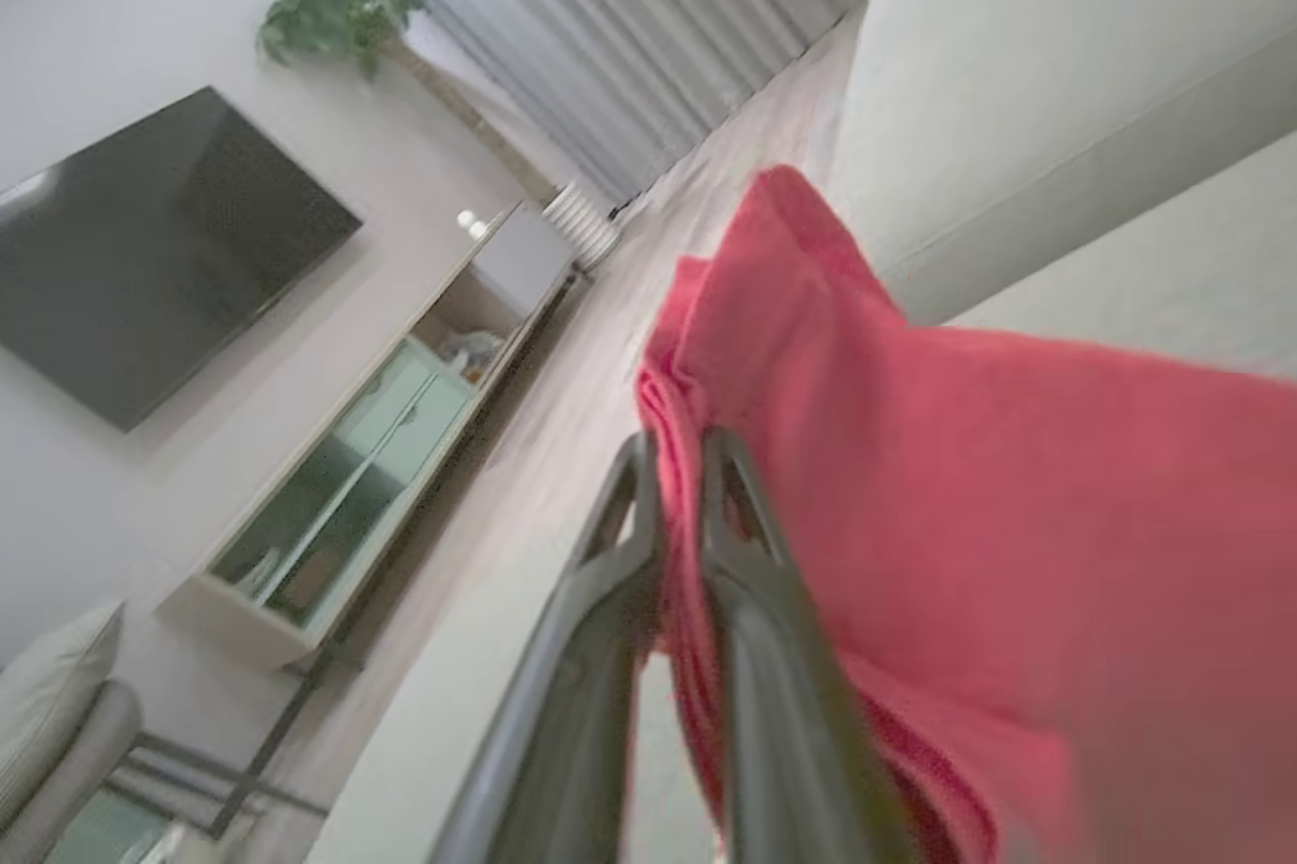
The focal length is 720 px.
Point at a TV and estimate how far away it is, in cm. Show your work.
Pixel: (126, 252)
Edge pixels: (56, 163), (222, 350)
Size in pixels = sqrt((222 - 56)**2 + (350 - 163)**2) = 250 px
Real size ~ 73.0 cm
Depth = focal length * real size / size in pixels = 720 * 73.0 / 250 = 210.2 cm
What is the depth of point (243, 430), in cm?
225.7
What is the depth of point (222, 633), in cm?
198.4
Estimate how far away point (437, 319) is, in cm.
298.1
